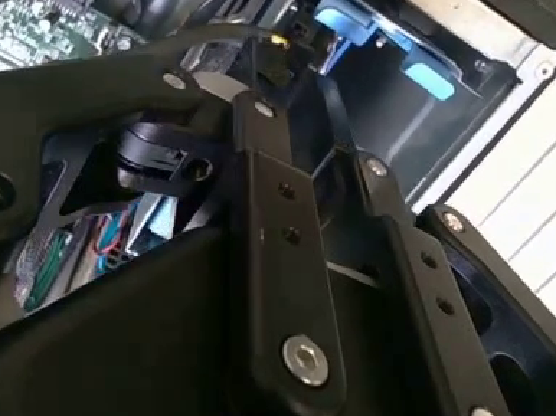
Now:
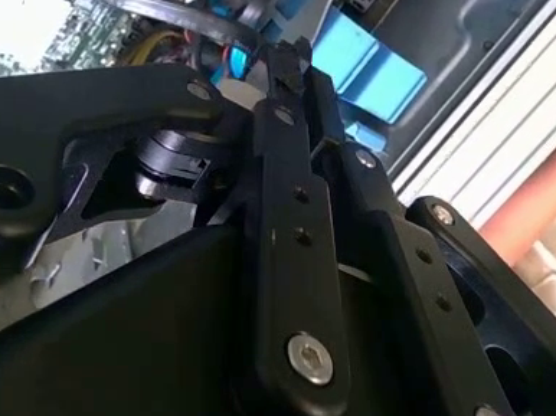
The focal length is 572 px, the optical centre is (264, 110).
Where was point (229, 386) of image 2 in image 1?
on the gripper
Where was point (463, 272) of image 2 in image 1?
on the gripper
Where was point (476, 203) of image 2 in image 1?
hidden
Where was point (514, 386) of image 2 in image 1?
on the gripper
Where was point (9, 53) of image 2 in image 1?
out of view
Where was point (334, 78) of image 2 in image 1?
hidden
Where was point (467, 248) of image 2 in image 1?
on the gripper
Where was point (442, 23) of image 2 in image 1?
hidden
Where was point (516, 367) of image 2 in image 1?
on the gripper
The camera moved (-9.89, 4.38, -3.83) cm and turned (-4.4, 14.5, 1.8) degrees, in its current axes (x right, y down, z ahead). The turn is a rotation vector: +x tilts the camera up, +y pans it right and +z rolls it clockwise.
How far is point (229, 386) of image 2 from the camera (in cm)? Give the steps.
Match in image 1: it moves with the camera, so can't triangulate
Depth ≈ 6.4 cm
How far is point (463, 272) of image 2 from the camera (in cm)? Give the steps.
Match in image 1: it moves with the camera, so can't triangulate
Depth ≈ 10.5 cm
